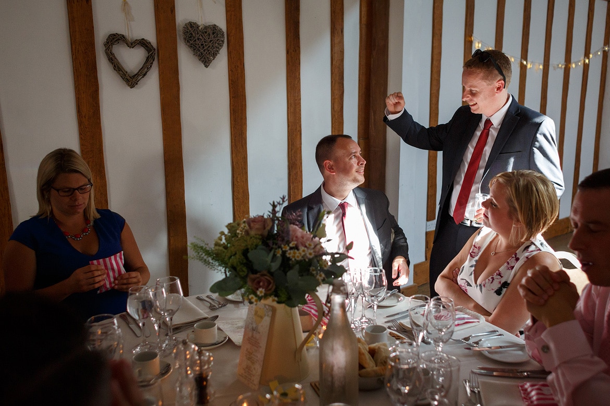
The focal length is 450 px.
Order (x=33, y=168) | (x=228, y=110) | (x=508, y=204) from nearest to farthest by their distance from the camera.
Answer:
(x=508, y=204) < (x=33, y=168) < (x=228, y=110)

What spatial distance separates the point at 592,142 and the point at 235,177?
219 inches

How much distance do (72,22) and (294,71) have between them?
1532mm

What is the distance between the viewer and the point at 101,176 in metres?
2.75

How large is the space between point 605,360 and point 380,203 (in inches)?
67.8

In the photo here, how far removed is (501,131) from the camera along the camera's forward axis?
281cm

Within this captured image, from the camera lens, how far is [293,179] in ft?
11.7

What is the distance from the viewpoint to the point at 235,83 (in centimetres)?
319

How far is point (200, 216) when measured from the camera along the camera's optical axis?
3178 mm

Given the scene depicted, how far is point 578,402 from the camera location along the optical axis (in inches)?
42.1

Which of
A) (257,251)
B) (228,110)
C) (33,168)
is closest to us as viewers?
(257,251)

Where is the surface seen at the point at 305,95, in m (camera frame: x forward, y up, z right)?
(3.56, 0.85, 0.01)

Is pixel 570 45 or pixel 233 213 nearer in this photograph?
pixel 233 213

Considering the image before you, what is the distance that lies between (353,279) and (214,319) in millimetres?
568

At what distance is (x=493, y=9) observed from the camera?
182 inches

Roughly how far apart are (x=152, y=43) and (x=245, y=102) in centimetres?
73

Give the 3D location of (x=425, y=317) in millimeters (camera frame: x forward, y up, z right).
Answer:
(1360, -344, 363)

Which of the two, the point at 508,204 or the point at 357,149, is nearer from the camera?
the point at 508,204

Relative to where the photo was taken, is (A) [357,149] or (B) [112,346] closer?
(B) [112,346]

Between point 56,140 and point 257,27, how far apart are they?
1551mm

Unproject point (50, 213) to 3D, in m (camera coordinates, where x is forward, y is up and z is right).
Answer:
(2.15, -0.05, -1.21)

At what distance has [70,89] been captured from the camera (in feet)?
8.59

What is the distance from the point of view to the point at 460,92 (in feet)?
14.7
